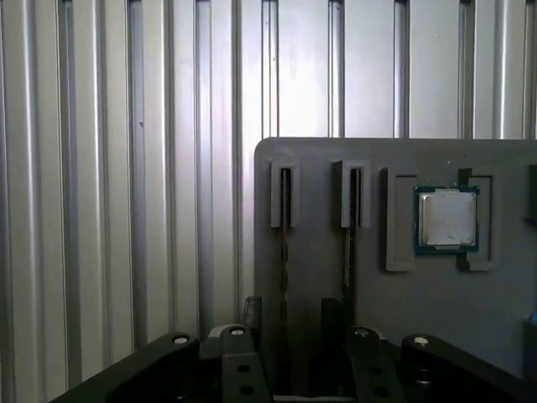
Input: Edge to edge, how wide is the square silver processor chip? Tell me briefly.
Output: It measures about 3 centimetres.
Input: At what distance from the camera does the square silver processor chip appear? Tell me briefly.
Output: It's roughly 18 centimetres from the lens.
